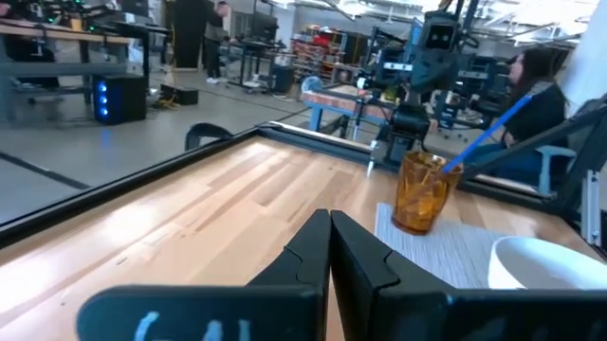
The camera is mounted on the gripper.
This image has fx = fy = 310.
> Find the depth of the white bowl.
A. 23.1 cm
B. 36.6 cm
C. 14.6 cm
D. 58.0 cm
B
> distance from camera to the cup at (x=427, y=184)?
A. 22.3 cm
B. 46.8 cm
B
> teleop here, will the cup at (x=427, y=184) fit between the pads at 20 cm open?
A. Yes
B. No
A
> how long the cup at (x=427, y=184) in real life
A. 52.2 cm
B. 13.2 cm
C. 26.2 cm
B
